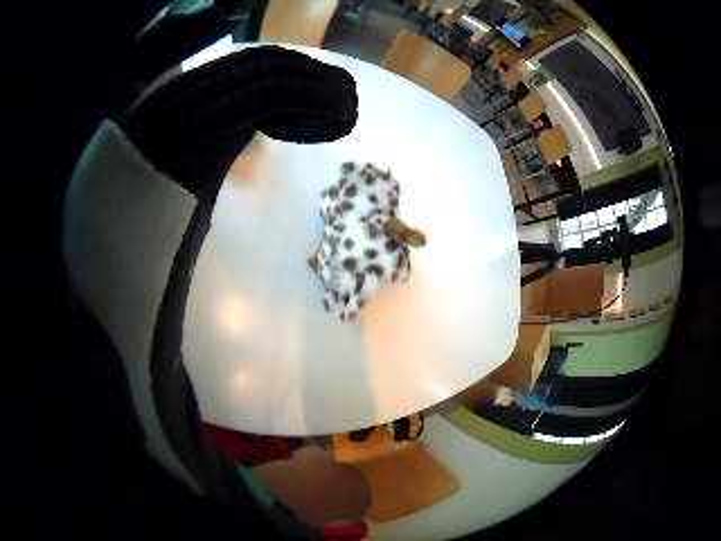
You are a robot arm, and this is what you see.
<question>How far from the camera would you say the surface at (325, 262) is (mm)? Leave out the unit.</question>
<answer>156</answer>
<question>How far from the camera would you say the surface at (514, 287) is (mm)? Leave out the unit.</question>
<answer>357</answer>
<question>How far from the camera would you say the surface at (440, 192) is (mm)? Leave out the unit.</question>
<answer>298</answer>
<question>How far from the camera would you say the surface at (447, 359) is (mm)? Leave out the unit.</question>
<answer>255</answer>
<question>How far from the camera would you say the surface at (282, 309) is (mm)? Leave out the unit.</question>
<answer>189</answer>
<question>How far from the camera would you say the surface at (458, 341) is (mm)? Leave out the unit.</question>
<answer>267</answer>
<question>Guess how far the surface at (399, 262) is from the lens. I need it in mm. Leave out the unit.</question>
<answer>147</answer>
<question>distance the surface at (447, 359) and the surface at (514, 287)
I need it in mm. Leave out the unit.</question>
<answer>293</answer>
